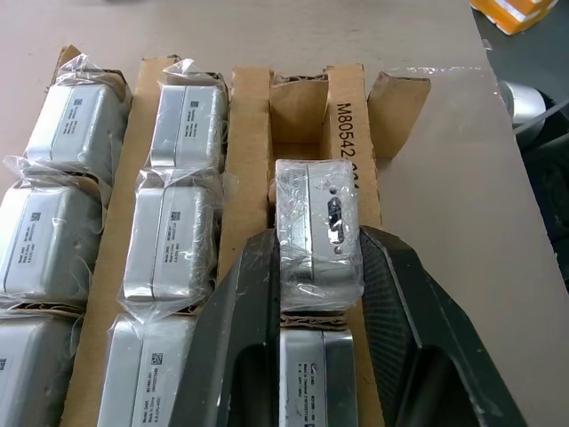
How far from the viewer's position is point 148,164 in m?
0.13

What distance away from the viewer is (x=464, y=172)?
181mm

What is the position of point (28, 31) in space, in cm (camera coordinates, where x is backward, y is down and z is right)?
(-20.6, -11.0, -15.3)

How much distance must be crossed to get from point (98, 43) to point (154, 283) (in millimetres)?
173

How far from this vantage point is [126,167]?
140 millimetres

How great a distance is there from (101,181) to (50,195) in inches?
0.68

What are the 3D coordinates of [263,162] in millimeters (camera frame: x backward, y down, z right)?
(-142, -22, -9)

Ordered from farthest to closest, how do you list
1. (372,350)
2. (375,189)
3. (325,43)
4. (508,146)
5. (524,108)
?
(524,108)
(325,43)
(508,146)
(375,189)
(372,350)

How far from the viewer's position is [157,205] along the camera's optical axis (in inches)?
4.63

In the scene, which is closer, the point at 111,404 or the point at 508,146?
the point at 111,404

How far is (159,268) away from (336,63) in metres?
0.16

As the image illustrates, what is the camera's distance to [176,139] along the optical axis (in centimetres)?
12.9

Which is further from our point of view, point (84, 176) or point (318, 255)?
point (84, 176)

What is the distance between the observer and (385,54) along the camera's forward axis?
0.705 ft

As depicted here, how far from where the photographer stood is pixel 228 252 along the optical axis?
0.13 metres

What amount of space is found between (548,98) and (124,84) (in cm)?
38.0

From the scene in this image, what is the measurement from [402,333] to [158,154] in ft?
0.33

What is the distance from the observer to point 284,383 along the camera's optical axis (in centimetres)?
10.0

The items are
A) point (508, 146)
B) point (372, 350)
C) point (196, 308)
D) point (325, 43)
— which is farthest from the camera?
point (325, 43)

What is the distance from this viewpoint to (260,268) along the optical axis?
82 mm

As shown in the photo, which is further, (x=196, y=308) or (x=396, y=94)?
(x=396, y=94)

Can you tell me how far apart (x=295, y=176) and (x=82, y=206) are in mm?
77

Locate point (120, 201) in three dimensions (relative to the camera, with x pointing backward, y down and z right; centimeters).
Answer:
(-13.4, -0.6, -6.3)
